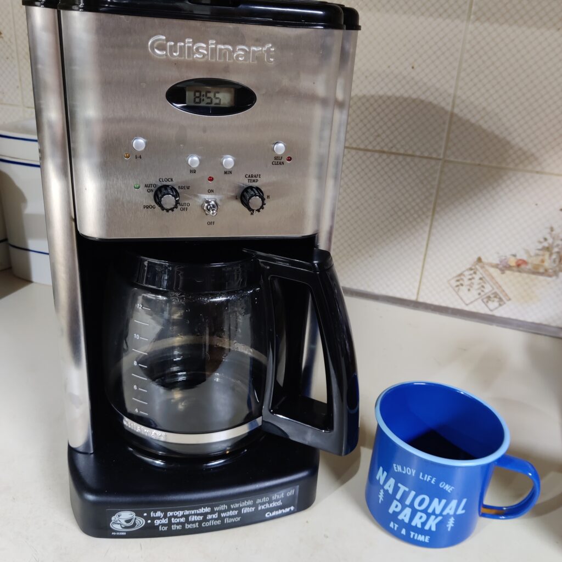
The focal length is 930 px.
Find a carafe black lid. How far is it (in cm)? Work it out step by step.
Position in the image: (195, 272)
Edge pixels: (128, 273), (258, 272)
Span in pixels = √((258 − 128)² + (273 − 272)²) = 130 px
True span ≈ 9.3 cm
Distance = focal length × true span ÷ span in pixels = 930 × 9.3 ÷ 130 = 66.5 cm
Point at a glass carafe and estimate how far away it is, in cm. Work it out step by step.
Position in the image: (219, 353)
Edge pixels: (107, 335), (354, 375)
Span in pixels = √((354 − 107)² + (375 − 335)²) = 250 px
True span ≈ 18.7 cm
Distance = focal length × true span ÷ span in pixels = 930 × 18.7 ÷ 250 = 69.6 cm
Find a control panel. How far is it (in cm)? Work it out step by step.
Position in the image: (197, 130)
Edge pixels: (69, 119), (342, 148)
Span in pixels = √((342 − 69)² + (148 − 119)²) = 275 px
True span ≈ 17.6 cm
Distance = focal length × true span ÷ span in pixels = 930 × 17.6 ÷ 275 = 59.5 cm
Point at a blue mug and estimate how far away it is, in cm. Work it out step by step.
Position in the image: (438, 465)
Edge pixels: (424, 382), (451, 545)
Span in pixels = √((451 − 424)² + (545 − 382)²) = 165 px
True span ≈ 12.1 cm
Distance = focal length × true span ÷ span in pixels = 930 × 12.1 ÷ 165 = 68.2 cm
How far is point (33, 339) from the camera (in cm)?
92.4
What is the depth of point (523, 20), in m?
0.891
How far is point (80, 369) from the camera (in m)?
0.667
